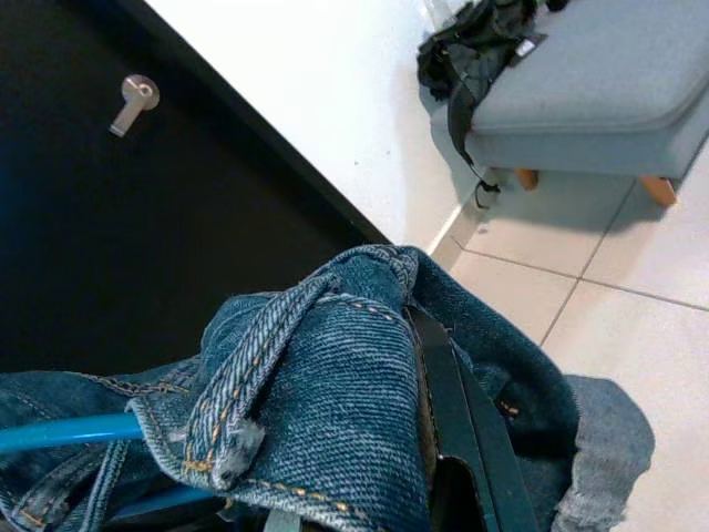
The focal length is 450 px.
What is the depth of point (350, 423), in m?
0.063
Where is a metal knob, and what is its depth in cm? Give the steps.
Position in the image: (133, 99)
Edges: (130, 128), (144, 77)
Span in pixels = √((144 − 130)² + (128 − 77)²) = 53 px
True span ≈ 9.8 cm
Depth = focal length × true span ÷ span in pixels = 450 × 9.8 ÷ 53 = 83.2 cm
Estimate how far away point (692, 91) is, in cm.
72.1
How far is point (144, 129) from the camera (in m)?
0.853
